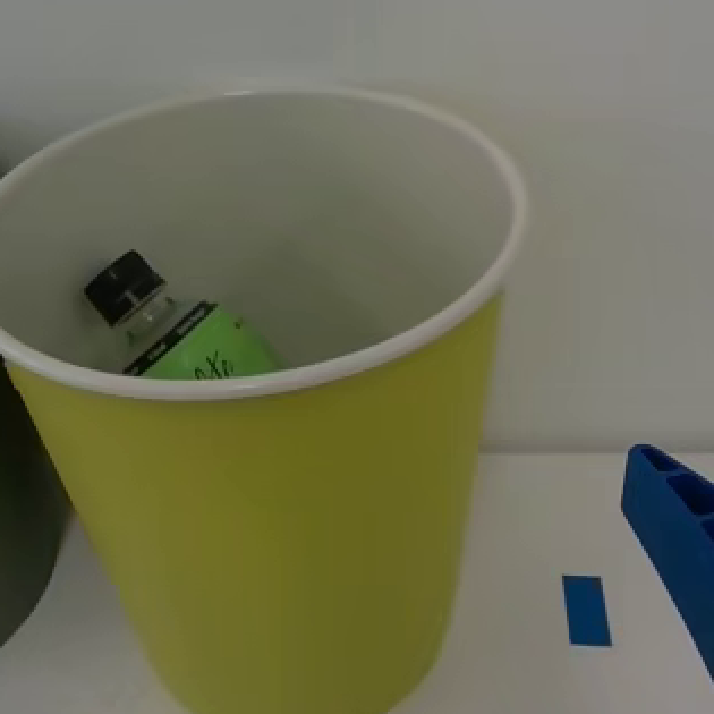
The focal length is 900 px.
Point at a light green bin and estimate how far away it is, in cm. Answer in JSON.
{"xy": [275, 404], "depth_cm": 25.1}
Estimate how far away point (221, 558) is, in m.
0.303
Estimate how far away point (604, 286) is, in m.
0.451
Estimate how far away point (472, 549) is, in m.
0.451
